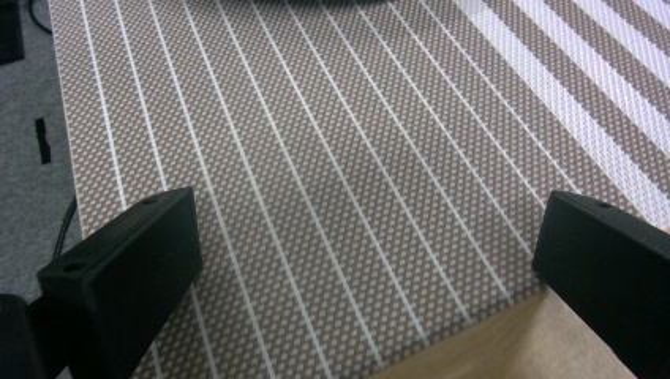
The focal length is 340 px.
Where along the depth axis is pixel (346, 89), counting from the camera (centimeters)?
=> about 12.1 cm
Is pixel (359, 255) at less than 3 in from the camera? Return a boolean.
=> false
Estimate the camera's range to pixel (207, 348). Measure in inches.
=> about 3.4 in
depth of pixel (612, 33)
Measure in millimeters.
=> about 132 mm
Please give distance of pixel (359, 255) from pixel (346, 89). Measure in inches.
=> about 2.3 in
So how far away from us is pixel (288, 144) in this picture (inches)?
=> about 4.4 in
